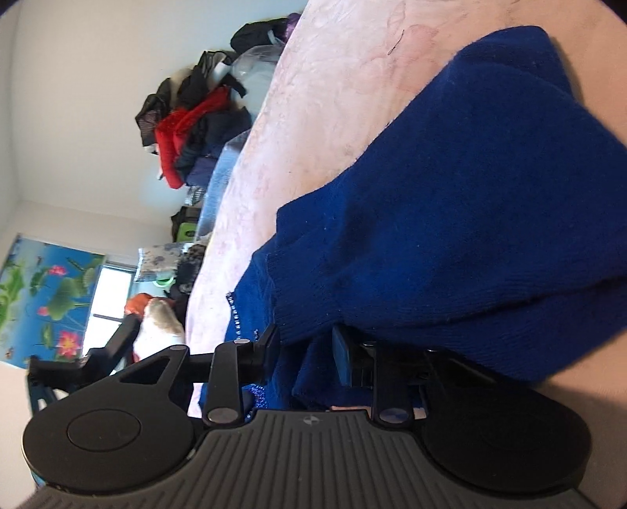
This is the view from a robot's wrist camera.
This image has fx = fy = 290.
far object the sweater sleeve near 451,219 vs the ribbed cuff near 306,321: The ribbed cuff.
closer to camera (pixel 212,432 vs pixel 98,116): Pixel 212,432.
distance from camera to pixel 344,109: 19.6 centimeters.
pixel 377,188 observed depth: 13.4 centimeters.
